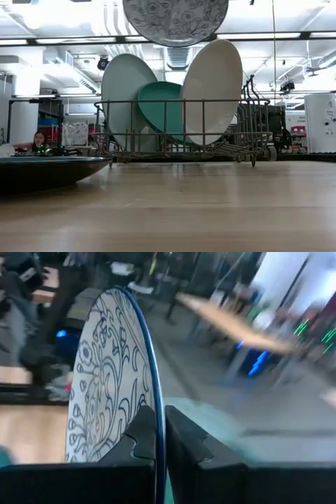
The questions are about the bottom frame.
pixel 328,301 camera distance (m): 3.72
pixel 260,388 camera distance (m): 3.36
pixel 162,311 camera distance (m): 4.71
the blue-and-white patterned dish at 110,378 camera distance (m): 0.17
